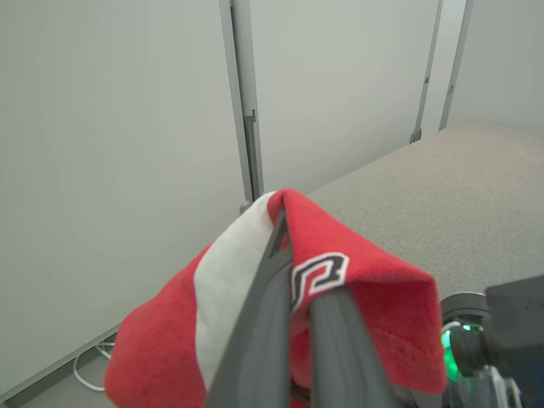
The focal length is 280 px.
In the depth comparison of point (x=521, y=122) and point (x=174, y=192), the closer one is point (x=174, y=192).
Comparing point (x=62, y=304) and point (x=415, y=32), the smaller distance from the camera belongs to point (x=62, y=304).
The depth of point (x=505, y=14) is 91.7 cm.
